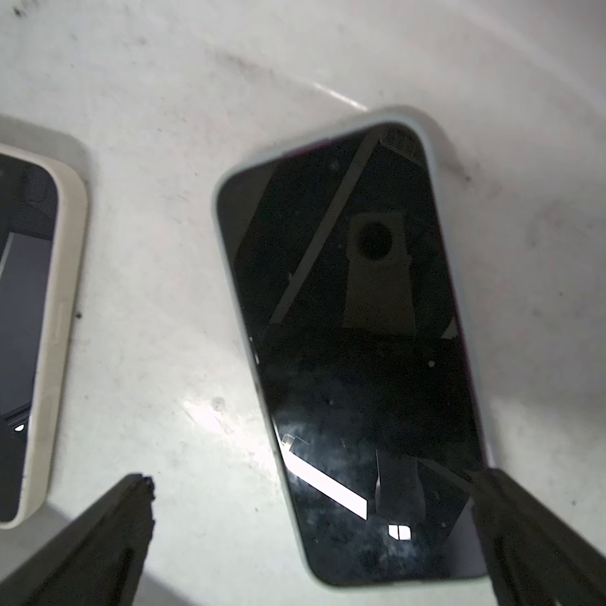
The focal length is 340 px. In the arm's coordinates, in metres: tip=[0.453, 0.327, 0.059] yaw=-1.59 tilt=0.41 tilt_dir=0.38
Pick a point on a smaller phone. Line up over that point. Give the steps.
Smaller phone: at (328, 211)
Spot straight below the gripper: (326, 436)
Gap right in the image ≈ 0.001 m
Gap up in the image ≈ 0.076 m
Image right, in the arm's axes = (cos(yaw), sin(yaw)) = (cos(-1.59), sin(-1.59)) = (-0.019, -1.000)
Image up, in the arm's axes = (-sin(yaw), cos(yaw)) = (1.000, -0.019)
Move = gap right · image right + gap up · image up = 0.001 · (-0.019, -1.000) + 0.076 · (1.000, -0.019) = (0.076, -0.002) m
Target = tip + move = (0.453, 0.327) + (0.076, -0.002) = (0.529, 0.325) m
Length of the move = √(0.076² + (-0.002)²) = 0.076 m
Already lined up (within 0.02 m)? 0.076 ≥ 0.02, so no
